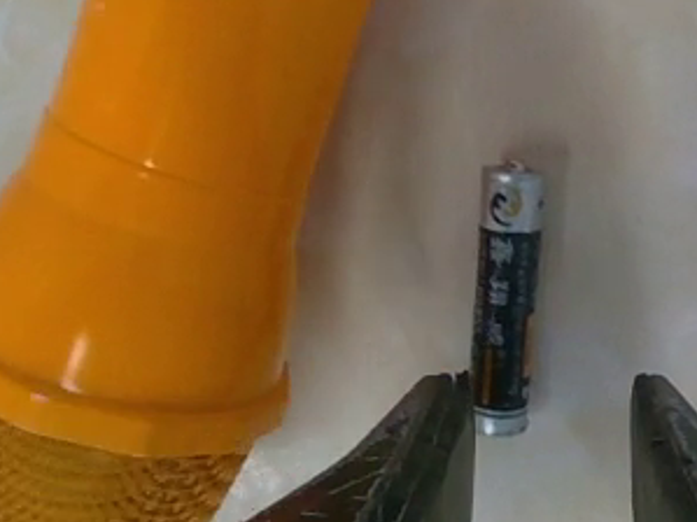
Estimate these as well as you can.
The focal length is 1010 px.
depth to the spot at pixel (439, 213): 16.3 cm
camera range to the spot at pixel (656, 115): 14.8 cm
the spot at pixel (453, 178) depth value: 16.1 cm
camera range to the spot at pixel (43, 276): 13.7 cm
camera distance the spot at pixel (236, 406) minus the spot at pixel (313, 488): 4.0 cm
the spot at pixel (527, 68) depth from viewpoint: 15.3 cm
dist the spot at pixel (439, 213) to the spot at pixel (527, 68): 2.7 cm
